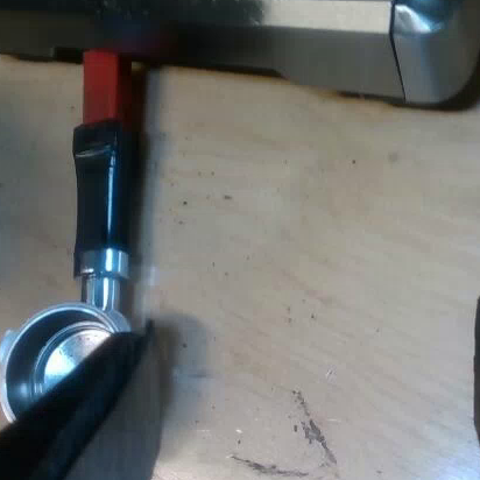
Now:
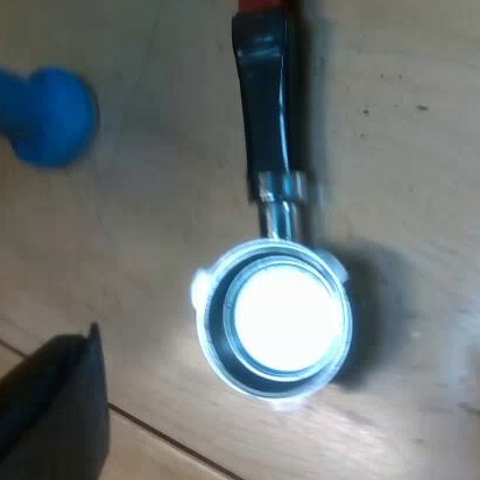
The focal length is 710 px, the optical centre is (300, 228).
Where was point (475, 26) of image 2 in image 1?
[271, 131]
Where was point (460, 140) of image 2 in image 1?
[253, 222]
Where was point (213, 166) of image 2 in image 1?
[63, 254]
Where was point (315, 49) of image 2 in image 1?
[152, 154]
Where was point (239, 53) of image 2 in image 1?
[77, 154]
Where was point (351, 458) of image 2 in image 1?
out of view
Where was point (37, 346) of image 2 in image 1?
out of view
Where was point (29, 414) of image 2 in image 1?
on the gripper
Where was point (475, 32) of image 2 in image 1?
[271, 135]
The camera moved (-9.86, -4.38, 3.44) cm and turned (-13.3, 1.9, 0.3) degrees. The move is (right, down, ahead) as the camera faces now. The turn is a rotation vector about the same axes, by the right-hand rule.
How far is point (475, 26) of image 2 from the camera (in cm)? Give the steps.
In image 1: (271, 131)
Lens distortion: small
With the camera's turn undone = (271, 131) rotated by (13.3, -1.9, -0.3) degrees = (244, -46)
Disparity in x = 244 - 475 = -231 px
Pixels from centre = 244 - 300 = -56 px
Depth = (focal length × move right - pixels from centre × move ahead) / disparity = (710 × (-9.86) - (-56) × 3.44) / (-231) = (-7000.6 - (-192.64)) / (-231) = -6807.96 / (-231) = 29.5 cm
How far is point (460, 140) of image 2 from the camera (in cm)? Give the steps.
In image 1: (253, 222)
Lens distortion: small
With the camera's turn undone = (253, 222) rotated by (13.3, -1.9, -0.3) degrees = (227, 54)
Disparity in x = 227 - 460 = -233 px
Pixels from centre = 227 - 300 = -73 px
Depth = (focal length × move right - pixels from centre × move ahead) / disparity = (710 × (-9.86) - (-73) × 3.44) / (-233) = (-7000.6 - (-251.12)) / (-233) = -6749.48 / (-233) = 29.0 cm
